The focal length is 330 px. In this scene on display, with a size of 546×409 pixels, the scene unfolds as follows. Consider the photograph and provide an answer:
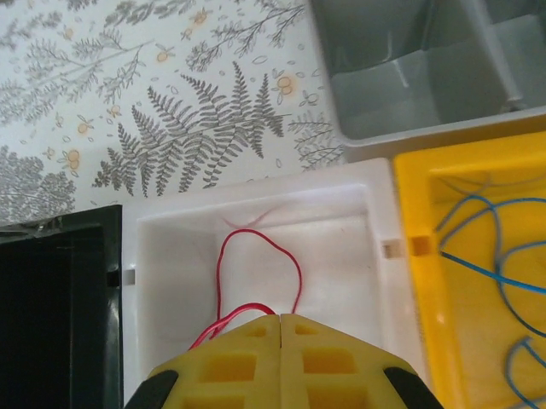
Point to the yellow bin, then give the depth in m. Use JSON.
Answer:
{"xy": [409, 205], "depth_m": 0.119}

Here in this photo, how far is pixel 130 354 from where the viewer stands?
14.3 centimetres

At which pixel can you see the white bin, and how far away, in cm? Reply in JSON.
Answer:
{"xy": [257, 186], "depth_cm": 13.9}

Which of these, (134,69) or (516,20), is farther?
(134,69)

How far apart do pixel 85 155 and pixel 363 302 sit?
239 mm

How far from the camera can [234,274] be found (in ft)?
0.706

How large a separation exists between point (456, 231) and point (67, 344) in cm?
27.4

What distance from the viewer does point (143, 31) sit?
271 millimetres

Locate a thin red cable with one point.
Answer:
(221, 256)

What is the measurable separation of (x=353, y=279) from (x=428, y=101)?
0.114 metres

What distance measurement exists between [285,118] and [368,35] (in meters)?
0.073

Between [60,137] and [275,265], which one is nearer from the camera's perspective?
[275,265]

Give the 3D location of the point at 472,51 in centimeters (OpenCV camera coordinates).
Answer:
(8.1, -6.3, 13.5)

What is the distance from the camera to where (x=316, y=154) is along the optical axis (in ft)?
0.705

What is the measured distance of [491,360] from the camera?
168mm

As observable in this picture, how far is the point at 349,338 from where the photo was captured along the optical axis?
0.075 m

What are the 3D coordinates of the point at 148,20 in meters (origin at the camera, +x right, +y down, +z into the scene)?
(-0.104, -0.151, 0.272)

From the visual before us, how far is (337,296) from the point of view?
0.643ft

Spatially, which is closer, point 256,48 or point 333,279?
point 333,279

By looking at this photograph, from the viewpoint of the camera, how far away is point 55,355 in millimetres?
242
